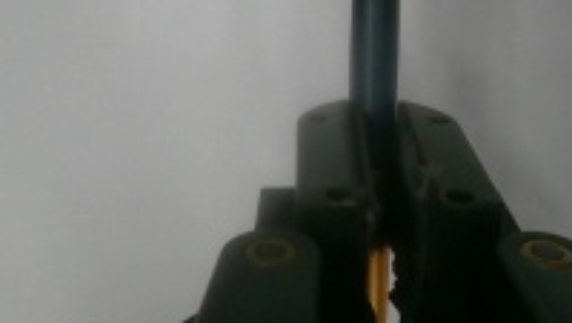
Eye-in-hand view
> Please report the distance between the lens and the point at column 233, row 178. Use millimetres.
164 millimetres
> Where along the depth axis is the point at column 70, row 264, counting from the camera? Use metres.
0.171 metres
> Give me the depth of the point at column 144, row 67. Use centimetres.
16.3 centimetres
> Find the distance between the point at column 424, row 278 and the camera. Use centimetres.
7.6 centimetres
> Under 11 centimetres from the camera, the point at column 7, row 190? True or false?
False
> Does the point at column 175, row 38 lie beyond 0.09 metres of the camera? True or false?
True
